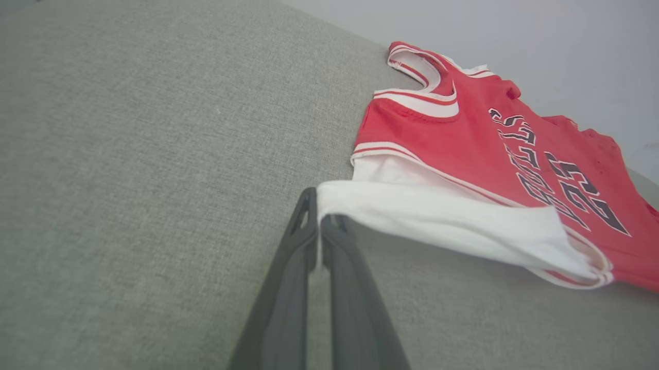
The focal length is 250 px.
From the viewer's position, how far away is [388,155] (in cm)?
18.1

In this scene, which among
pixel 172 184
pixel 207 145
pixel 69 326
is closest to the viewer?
pixel 69 326

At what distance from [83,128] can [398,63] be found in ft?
0.975

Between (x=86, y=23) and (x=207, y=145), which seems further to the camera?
(x=86, y=23)

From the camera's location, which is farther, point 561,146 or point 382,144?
point 561,146

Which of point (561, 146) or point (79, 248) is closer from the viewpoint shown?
point (79, 248)

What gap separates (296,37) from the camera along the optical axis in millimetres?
272

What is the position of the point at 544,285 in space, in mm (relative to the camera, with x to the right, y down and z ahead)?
(155, 80, 174)

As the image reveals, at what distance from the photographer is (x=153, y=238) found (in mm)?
116

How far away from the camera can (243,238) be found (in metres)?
0.128

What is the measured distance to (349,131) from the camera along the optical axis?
0.653ft

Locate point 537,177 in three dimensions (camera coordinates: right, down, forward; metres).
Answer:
(0.209, 0.002, 0.247)

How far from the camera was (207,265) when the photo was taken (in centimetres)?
11.7

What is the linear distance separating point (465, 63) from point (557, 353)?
20.04 inches

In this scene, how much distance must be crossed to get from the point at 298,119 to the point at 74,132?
0.133 meters

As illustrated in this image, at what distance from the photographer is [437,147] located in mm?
214

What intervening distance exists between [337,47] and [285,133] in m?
0.168

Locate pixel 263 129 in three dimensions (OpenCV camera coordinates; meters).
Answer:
(-0.045, -0.032, 0.173)

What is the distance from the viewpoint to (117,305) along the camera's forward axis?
0.099 meters

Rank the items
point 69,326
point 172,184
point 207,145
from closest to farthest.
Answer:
point 69,326 < point 172,184 < point 207,145

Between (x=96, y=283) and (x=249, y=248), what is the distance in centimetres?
6.4

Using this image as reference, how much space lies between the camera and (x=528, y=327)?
6.02 inches
